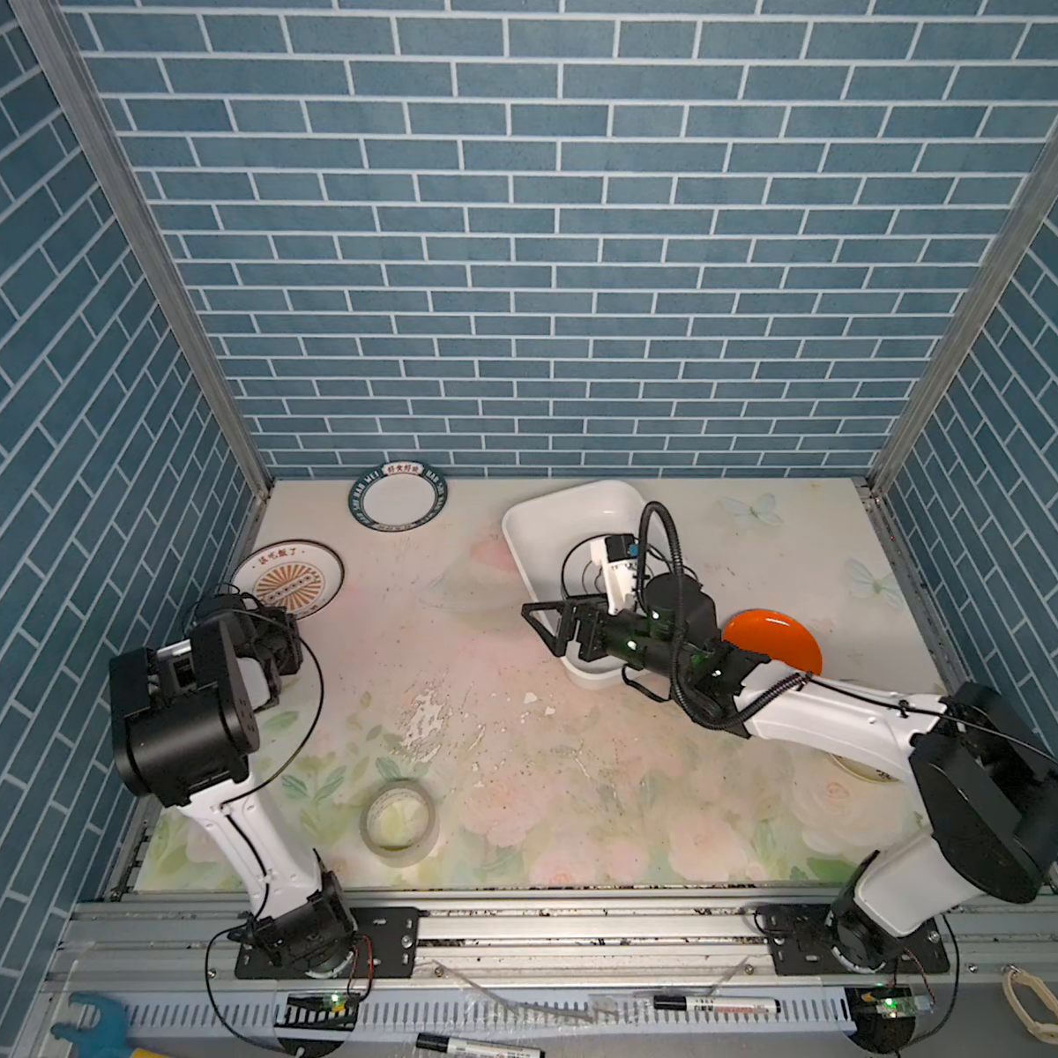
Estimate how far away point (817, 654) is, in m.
0.99
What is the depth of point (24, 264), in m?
0.71
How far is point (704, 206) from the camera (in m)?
0.90
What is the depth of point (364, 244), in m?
0.94
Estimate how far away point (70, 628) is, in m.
0.77
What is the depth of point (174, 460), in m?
1.00
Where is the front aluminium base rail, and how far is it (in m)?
(611, 975), 0.741 m
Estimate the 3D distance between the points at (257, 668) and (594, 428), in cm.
71.3
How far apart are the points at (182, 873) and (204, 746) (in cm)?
42.6
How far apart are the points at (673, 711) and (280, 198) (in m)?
0.91
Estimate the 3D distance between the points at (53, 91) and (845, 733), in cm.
109.9
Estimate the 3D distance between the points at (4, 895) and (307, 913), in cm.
32.7
